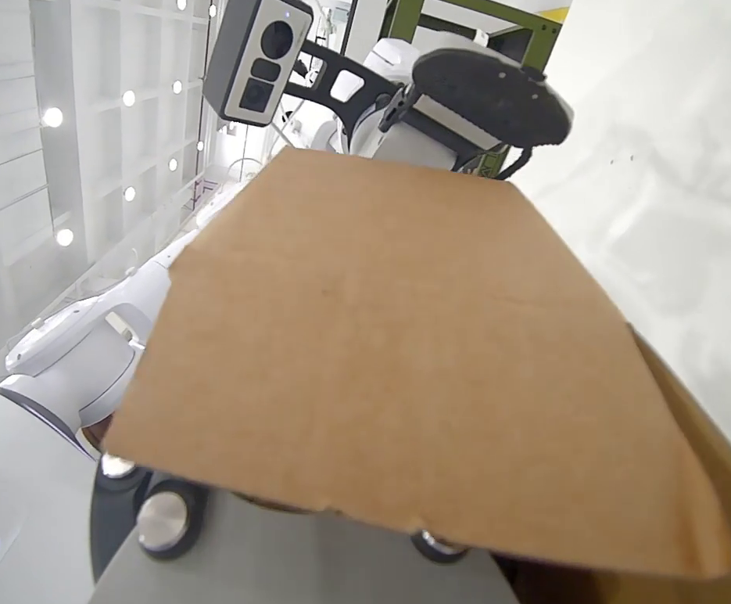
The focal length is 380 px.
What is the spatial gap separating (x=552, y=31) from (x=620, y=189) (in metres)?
0.65

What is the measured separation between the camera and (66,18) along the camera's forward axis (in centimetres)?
300.5

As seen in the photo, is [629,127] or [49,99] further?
[49,99]

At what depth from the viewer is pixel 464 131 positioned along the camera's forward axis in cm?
15.2

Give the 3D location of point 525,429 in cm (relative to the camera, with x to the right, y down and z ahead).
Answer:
(2.8, 2.2, 6.9)

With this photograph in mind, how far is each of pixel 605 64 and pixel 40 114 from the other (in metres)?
4.91

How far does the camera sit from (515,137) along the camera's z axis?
13.9cm

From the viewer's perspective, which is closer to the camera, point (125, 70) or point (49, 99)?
point (49, 99)

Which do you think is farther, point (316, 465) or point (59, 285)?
point (59, 285)

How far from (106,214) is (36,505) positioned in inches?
212.40

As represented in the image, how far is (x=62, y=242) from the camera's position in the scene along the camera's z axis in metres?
3.92

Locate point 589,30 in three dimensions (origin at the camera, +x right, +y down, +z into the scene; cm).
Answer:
(25.1, -29.8, 38.8)

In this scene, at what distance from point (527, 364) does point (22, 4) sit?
16.215 ft

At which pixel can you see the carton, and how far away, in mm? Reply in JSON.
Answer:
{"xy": [420, 375], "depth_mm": 73}

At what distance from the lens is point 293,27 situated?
16.5cm

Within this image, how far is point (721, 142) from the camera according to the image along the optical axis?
25.9 centimetres

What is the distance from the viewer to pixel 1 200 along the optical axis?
3032 mm

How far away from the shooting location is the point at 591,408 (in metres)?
0.07
